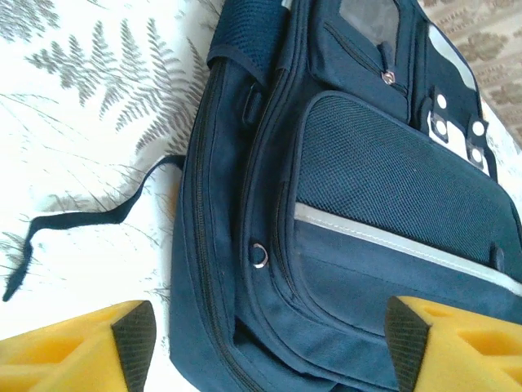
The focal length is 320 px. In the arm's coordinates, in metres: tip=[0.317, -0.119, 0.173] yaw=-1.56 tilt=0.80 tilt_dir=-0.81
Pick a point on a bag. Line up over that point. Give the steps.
Bag: at (367, 180)
Where the gripper would land: (133, 258)
Gap right in the image ≈ 0.116 m
Gap up in the image ≈ 0.050 m
Image right, in the arm's axes = (cos(yaw), sin(yaw)) = (cos(-1.56), sin(-1.56)) = (0.011, -1.000)
Image up, in the arm's axes = (-sin(yaw), cos(yaw)) = (1.000, 0.011)
Move = gap right × image right + gap up × image up = 0.116 × (0.011, -1.000) + 0.050 × (1.000, 0.011) = (0.051, -0.115) m
Goal = tip + move = (0.317, -0.119) + (0.051, -0.115) = (0.368, -0.234) m
Distance to move = √(0.051² + (-0.115)²) = 0.126 m
Lined up to begin with (within 0.02 m)? 0.126 ≥ 0.02, so no
